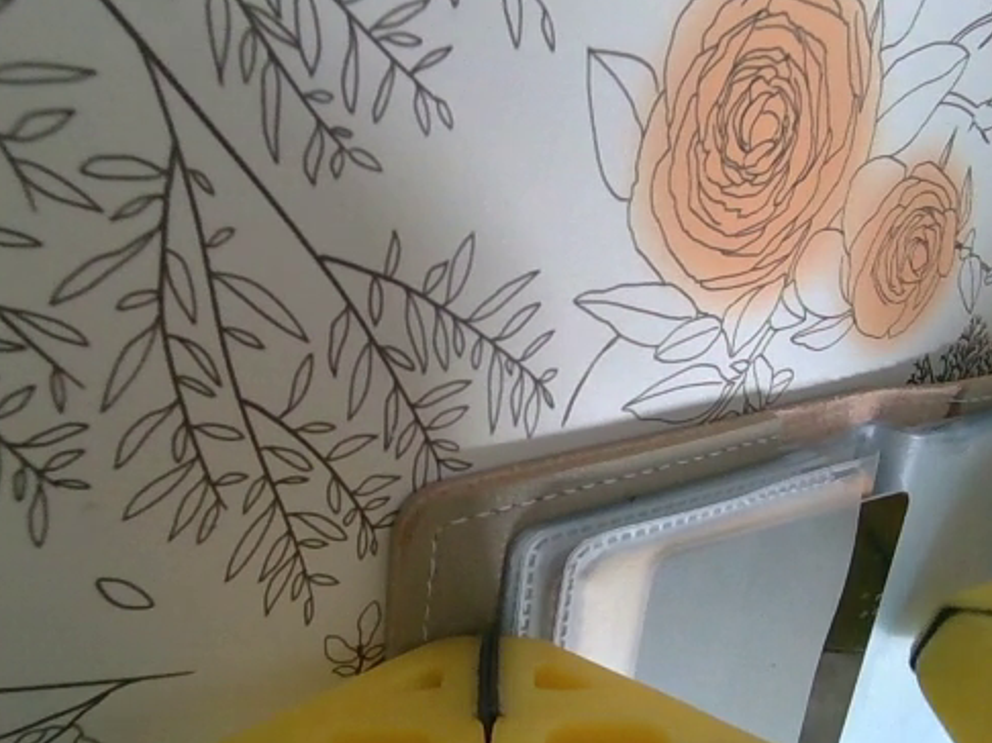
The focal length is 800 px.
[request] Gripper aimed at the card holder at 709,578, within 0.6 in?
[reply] No.
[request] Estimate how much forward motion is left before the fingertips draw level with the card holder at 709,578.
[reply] Looks like 0.013 m.
